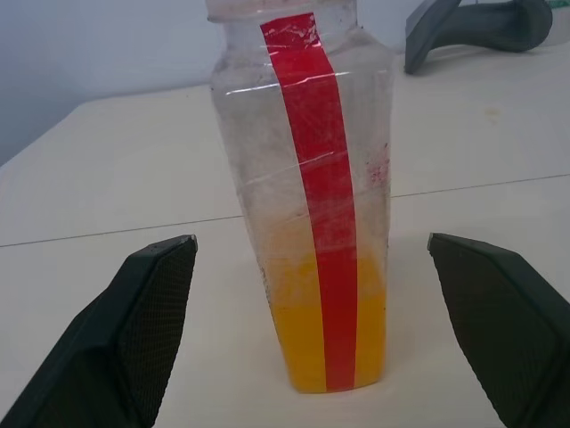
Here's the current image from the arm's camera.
> Measure the straight-line distance from the orange drink at (298, 339) to the spot at pixel (361, 92). Roughly is fine.
about 9 cm
> Which of the spot at pixel (280, 299) and the spot at pixel (519, 295) is at the greater distance from the camera?
the spot at pixel (280, 299)
> camera to the orange drink at (298, 339) distance pls
Roughly is fine.
about 13 cm
> How far is the spot at pixel (362, 115) from where the picture was taken? Roughly is fine.
about 9 cm
> What distance is the spot at pixel (323, 53) from the camera at? Roughly is fine.
about 8 cm
> the depth at the spot at pixel (270, 114)? Roughly is fine.
about 8 cm
